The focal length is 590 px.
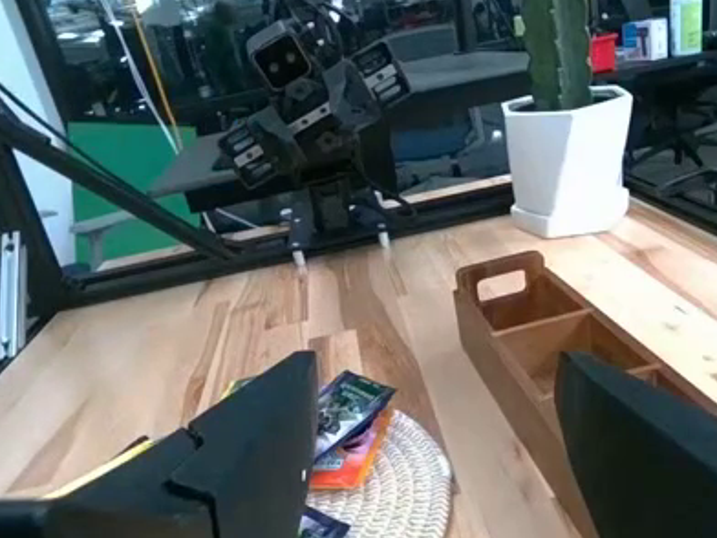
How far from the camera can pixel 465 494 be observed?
0.323m

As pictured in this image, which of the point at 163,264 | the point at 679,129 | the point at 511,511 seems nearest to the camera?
the point at 511,511

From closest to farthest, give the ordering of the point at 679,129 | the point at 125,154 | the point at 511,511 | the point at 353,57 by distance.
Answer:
the point at 511,511
the point at 353,57
the point at 125,154
the point at 679,129

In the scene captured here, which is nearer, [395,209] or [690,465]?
[690,465]

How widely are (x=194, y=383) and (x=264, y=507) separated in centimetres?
44.5

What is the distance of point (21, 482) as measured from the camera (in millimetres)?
416

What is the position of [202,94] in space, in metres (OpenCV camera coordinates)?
(-0.846, -0.950, 3.273)

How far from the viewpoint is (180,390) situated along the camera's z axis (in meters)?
0.490

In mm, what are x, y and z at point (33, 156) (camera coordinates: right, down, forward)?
(-367, -127, 688)

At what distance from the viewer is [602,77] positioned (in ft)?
7.817

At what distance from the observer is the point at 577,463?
9.5cm

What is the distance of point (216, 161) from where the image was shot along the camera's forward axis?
1.090 metres

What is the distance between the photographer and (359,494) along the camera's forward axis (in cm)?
33.0

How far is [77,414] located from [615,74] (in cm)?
245.1

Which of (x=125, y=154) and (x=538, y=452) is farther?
(x=125, y=154)

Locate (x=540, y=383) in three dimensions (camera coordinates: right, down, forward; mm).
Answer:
(123, 77, 393)

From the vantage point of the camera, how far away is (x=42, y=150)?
0.685 m

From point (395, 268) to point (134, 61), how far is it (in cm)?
288.9

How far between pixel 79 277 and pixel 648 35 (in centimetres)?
243.1

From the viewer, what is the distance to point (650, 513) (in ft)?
0.243

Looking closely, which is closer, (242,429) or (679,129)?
(242,429)

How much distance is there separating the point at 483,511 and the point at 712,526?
269 millimetres

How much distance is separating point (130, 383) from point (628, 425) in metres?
0.505
